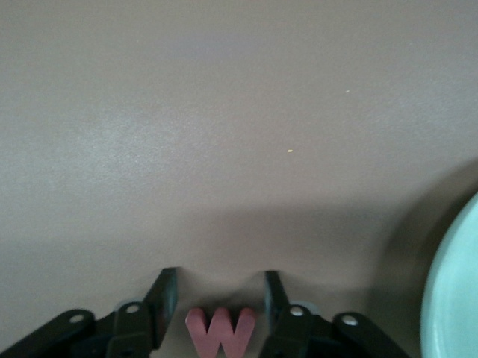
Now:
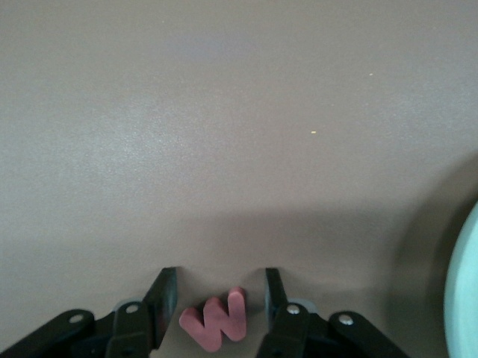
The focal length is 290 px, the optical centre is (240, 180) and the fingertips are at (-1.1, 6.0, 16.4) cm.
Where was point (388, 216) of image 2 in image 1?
[378, 217]
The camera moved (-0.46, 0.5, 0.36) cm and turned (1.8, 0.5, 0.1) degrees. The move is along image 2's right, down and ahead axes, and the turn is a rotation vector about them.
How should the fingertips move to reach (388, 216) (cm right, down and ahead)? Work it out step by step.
In image 1: (378, 217)
Lens distortion: small
Corrected for the turn = (378, 217) rotated by (-1.8, -0.5, -0.1) degrees = (376, 226)
Disparity in x = 376 − 388 = -12 px
Pixels from centre = 376 − 240 = 136 px
Depth = (focal length × move right − pixels from centre × move ahead) ÷ disparity = (290 × (-0.46) − 136 × 0.36) ÷ (-12) = (-133.4 − 48.96) ÷ (-12) = -182.36 ÷ (-12) = 15.2 cm
Right of the camera = (x − centre x) × depth ÷ focal length = (388 − 240) × 15.2 ÷ 290 = 7.8 cm
Down from the camera = (y − centre y) × depth ÷ focal length = (216 − 180) × 15.2 ÷ 290 = 1.9 cm
From the fingertips = (right, down, depth) − fingertips = (7.8, 1.9, 15.2) − (-1.1, 6.0, 16.4) = (8.9, -4.1, -1.2) cm
Between the fingers? no
